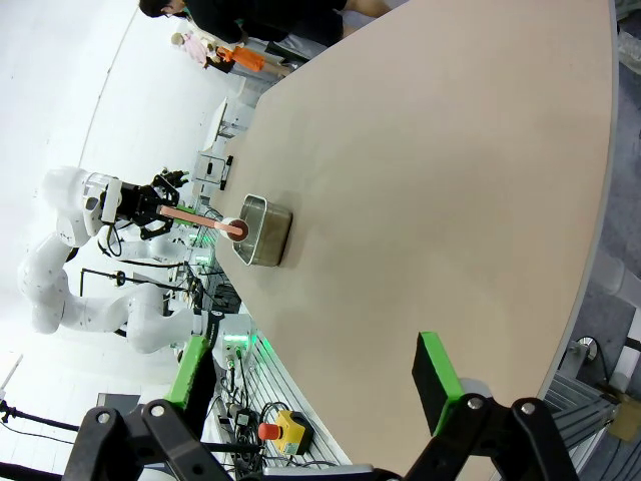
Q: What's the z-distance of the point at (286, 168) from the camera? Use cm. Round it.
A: 75 cm
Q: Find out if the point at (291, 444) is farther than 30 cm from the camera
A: Yes
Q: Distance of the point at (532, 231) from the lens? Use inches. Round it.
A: 9 in
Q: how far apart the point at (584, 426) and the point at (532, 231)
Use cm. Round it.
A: 59 cm
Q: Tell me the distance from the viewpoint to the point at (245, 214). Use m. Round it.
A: 0.78 m
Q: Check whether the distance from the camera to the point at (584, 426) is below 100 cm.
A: Yes
